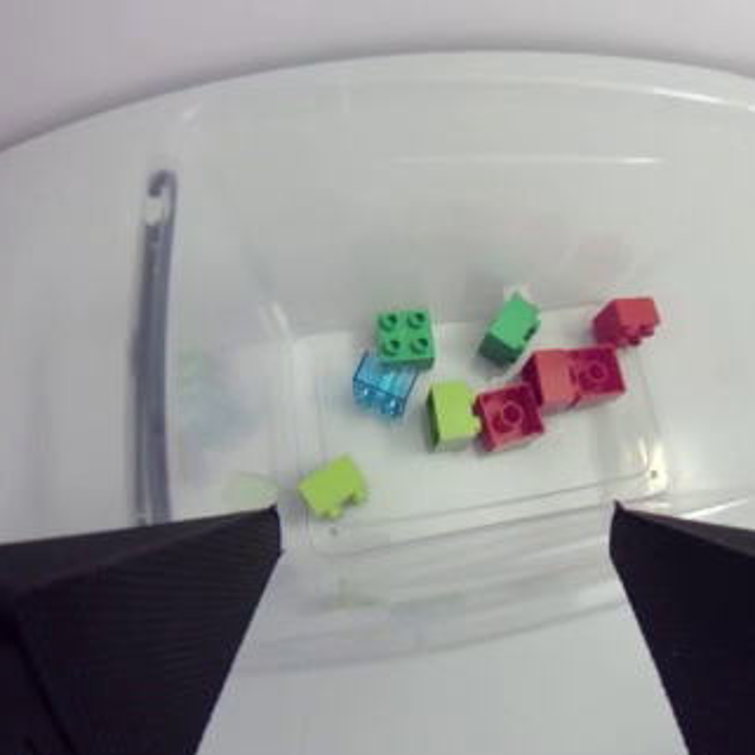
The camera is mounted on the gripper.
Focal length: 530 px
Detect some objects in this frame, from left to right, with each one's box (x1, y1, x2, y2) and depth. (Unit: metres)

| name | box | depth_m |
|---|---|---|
| green toy block | [299, 454, 367, 520] | 0.264 |
| blue translucent toy block | [353, 350, 416, 419] | 0.292 |
| green toy block | [376, 310, 435, 369] | 0.304 |
| green toy block | [426, 381, 480, 452] | 0.283 |
| red toy block | [473, 383, 546, 452] | 0.302 |
| green toy block | [480, 294, 541, 367] | 0.308 |
| red toy block | [522, 350, 579, 414] | 0.298 |
| red toy block | [564, 346, 626, 407] | 0.314 |
| red toy block | [593, 296, 661, 346] | 0.315 |

